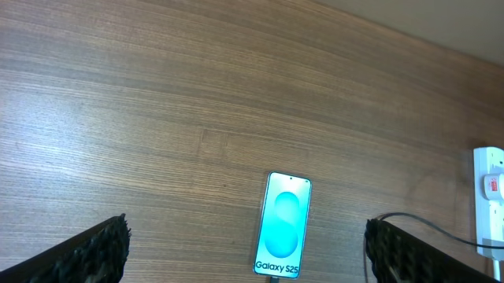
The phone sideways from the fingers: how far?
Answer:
0.047 m right
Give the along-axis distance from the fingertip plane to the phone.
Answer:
0.217 m
